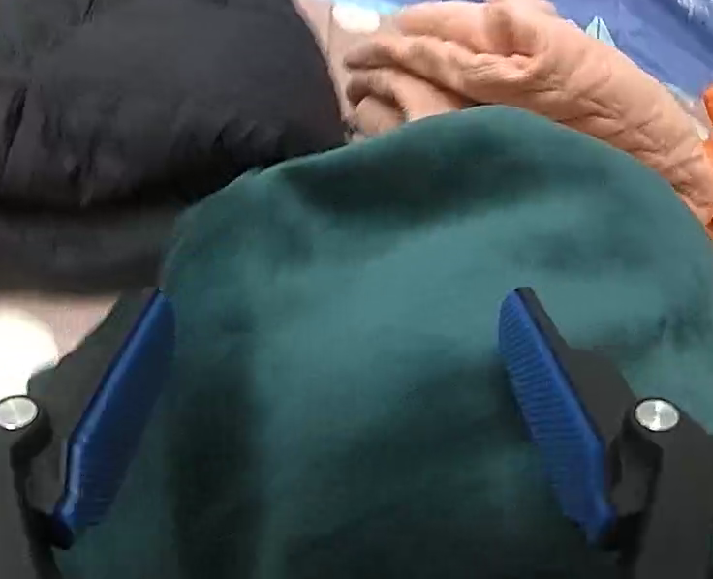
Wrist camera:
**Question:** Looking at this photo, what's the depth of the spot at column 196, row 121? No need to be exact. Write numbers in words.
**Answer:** twenty-five centimetres

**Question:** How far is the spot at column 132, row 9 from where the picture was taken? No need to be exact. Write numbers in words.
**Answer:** twenty-seven centimetres

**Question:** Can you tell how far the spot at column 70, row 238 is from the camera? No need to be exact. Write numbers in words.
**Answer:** twenty-five centimetres

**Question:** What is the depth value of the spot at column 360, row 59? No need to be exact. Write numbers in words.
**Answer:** forty-nine centimetres

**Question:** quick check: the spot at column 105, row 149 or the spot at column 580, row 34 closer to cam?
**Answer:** the spot at column 105, row 149

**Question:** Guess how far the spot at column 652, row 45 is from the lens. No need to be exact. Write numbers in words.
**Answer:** one hundred one centimetres

